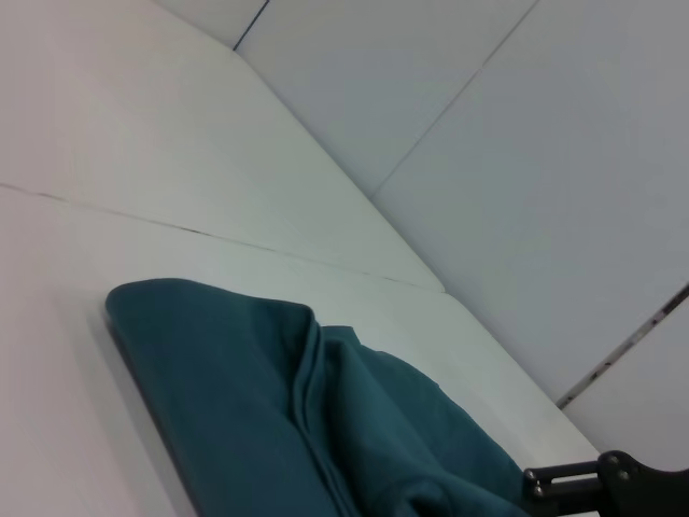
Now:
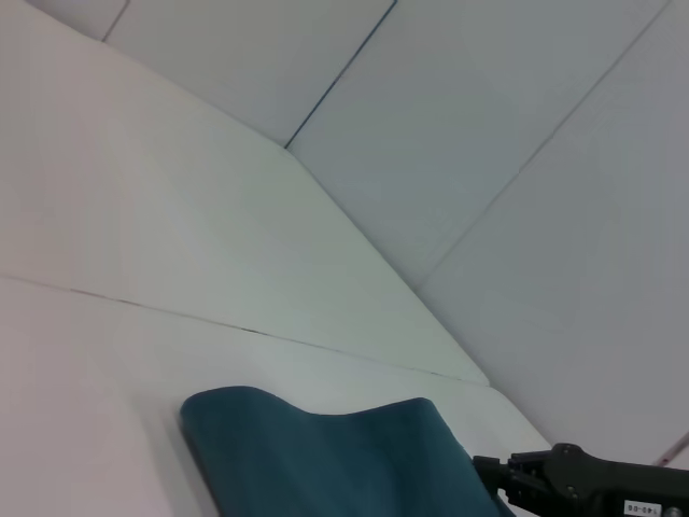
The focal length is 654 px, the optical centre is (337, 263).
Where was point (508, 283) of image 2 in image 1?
[464, 189]
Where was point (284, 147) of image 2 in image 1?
[232, 48]
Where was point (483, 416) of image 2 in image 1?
[436, 319]
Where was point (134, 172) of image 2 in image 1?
[57, 63]
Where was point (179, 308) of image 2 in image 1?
[107, 204]
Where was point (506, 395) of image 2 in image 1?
[460, 301]
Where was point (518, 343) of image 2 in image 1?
[472, 249]
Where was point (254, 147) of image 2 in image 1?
[198, 47]
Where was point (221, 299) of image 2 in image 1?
[156, 198]
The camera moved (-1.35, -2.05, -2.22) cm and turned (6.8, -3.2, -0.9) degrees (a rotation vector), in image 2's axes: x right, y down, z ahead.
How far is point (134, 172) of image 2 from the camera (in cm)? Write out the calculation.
In image 1: (57, 63)
Lens distortion: small
Corrected for the turn = (57, 63) rotated by (-6.8, 3.2, 0.9) degrees = (109, 145)
Parallax in y = 145 - 172 = -27 px
Pixels from centre = 145 - 263 = -118 px
Depth = (focal length * move down - pixels from centre * move ahead) / parallax = (654 * (-2.05) - (-118) * (-2.22)) / (-27) = (-1340.7 - 261.96) / (-27) = -1602.66 / (-27) = 59.4 cm
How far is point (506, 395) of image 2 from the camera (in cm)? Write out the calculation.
In image 1: (460, 301)
Lens distortion: small
Corrected for the turn = (460, 301) rotated by (-6.8, 3.2, 0.9) degrees = (499, 383)
Parallax in y = 383 - 395 = -12 px
Pixels from centre = 383 - 263 = 120 px
Depth = (focal length * move down - pixels from centre * move ahead) / parallax = (654 * (-2.05) - 120 * (-2.22)) / (-12) = (-1340.7 - (-266.4)) / (-12) = -1074.3 / (-12) = 89.5 cm
